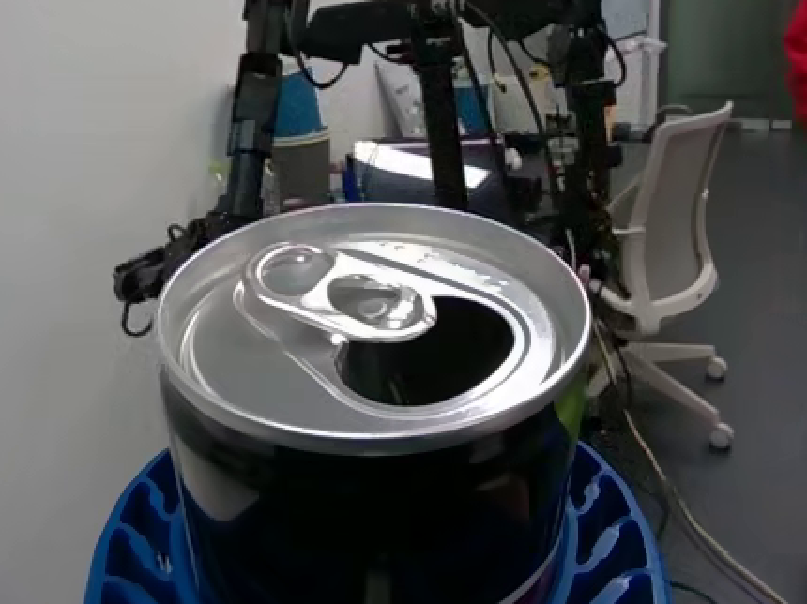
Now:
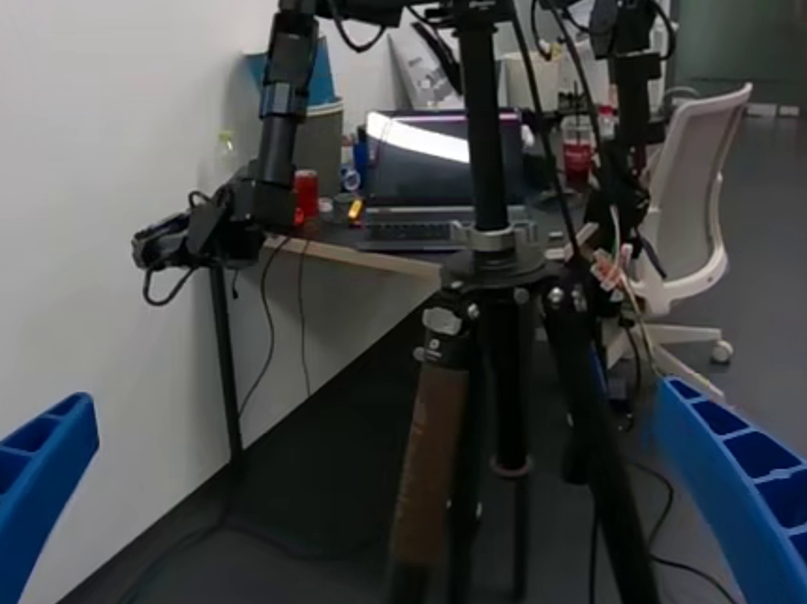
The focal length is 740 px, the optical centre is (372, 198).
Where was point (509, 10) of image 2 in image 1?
[461, 46]
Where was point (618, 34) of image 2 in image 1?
[573, 64]
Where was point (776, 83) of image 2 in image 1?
[769, 97]
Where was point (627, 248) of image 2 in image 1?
[585, 270]
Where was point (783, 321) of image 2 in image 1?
[777, 336]
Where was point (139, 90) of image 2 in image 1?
[128, 125]
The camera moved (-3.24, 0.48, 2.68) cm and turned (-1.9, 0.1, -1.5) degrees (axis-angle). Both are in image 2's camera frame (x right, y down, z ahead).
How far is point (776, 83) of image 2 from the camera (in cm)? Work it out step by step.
Same point in image 1: (769, 97)
Lens distortion: small
Corrected for the turn = (769, 97) rotated by (1.9, -0.1, 1.5) degrees = (772, 82)
Disparity in x = 772 - 776 = -4 px, too small to triangulate
Depth by eye ≈ 624.4 cm
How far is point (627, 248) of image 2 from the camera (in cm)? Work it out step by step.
Same point in image 1: (585, 270)
Lens distortion: small
Corrected for the turn = (585, 270) rotated by (1.9, -0.1, 1.5) degrees = (581, 251)
Disparity in x = 581 - 627 = -46 px
Pixels from centre = 581 - 372 = 209 px
Depth = (focal length * move right - pixels from centre * move ahead) / disparity = (740 * (-3.24) - 209 * 2.68) / (-46) = (-2397.6 - 560.12) / (-46) = -2957.72 / (-46) = 64.3 cm
